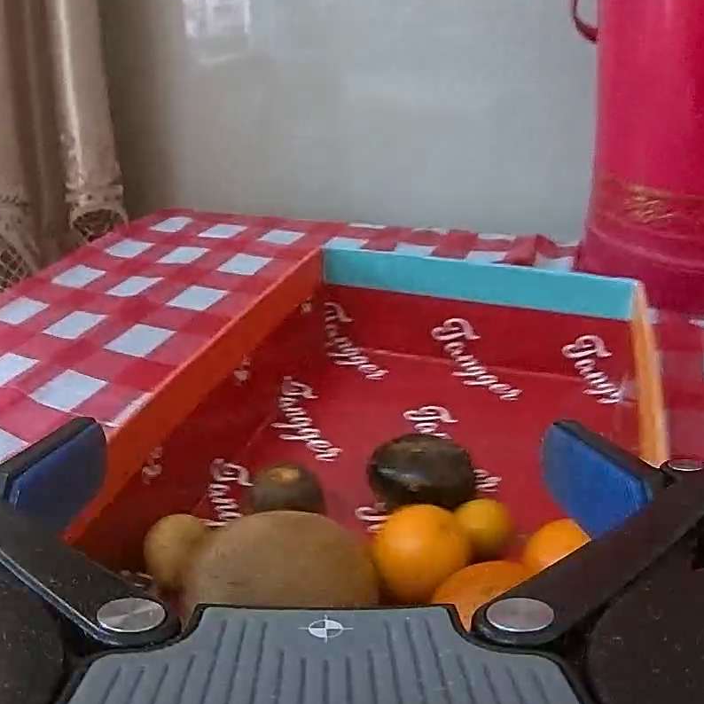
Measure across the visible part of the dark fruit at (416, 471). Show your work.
True size ≈ 3.9 cm
Opposite edges: (367, 470), (473, 473)
Size in pixels = √((473 - 367)² + (473 - 470)²) = 106 px
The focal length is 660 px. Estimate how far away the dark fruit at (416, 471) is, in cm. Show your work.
Distance = focal length × true size / size in pixels = 660 × 3.9 / 106 = 24.3 cm
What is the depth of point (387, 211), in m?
0.61
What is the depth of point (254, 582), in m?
0.17
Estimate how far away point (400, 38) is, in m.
0.55
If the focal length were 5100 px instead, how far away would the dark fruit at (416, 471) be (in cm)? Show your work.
Distance = focal length × true size / size in pixels = 5100 × 3.9 / 106 = 187.6 cm
